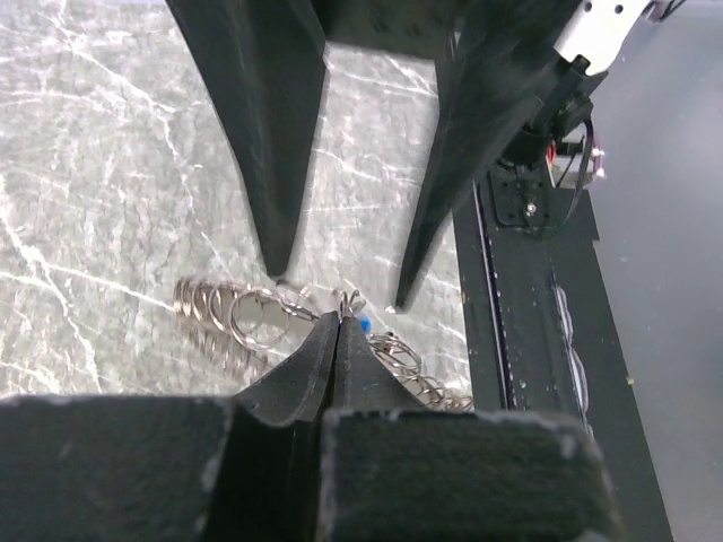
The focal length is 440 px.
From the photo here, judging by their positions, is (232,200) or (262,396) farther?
(232,200)

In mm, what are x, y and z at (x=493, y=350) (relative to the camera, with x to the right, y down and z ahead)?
(129, 74, 428)

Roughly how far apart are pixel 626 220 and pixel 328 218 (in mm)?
331

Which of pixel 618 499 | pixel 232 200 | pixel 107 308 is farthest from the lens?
pixel 232 200

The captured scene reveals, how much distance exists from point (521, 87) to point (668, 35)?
0.72m

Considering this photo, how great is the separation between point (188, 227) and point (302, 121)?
364 millimetres

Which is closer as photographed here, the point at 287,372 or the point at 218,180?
the point at 287,372

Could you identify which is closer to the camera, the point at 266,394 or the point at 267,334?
the point at 266,394

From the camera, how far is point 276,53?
10.5 cm

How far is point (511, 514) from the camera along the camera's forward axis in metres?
0.03

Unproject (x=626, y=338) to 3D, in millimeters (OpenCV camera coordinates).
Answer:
(264, 64, 435)

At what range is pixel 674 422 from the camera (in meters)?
0.41

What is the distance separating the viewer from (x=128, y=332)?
41.0 centimetres

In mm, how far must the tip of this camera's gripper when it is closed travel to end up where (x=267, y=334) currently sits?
283

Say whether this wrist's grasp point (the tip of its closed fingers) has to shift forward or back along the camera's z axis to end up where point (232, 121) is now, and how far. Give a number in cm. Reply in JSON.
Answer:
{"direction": "back", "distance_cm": 4.2}

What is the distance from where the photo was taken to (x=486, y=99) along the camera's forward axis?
8.9 cm

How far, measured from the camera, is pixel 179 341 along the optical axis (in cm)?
41.1

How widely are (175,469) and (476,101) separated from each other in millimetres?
85

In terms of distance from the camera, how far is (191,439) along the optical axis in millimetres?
32

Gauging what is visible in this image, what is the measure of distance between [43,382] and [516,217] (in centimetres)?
48.5

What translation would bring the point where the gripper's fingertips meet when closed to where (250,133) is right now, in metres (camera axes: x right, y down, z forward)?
(-0.021, -0.052, -0.041)

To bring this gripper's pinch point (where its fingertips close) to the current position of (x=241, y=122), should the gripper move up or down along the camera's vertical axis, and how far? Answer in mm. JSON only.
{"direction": "up", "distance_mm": 54}

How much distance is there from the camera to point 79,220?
45.2cm

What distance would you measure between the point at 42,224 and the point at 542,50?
1.683 ft

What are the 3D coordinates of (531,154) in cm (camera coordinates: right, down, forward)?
(18.5, -12.9, 47.5)

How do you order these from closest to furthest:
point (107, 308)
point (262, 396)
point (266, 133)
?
point (262, 396) < point (266, 133) < point (107, 308)

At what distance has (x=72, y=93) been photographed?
1.689ft
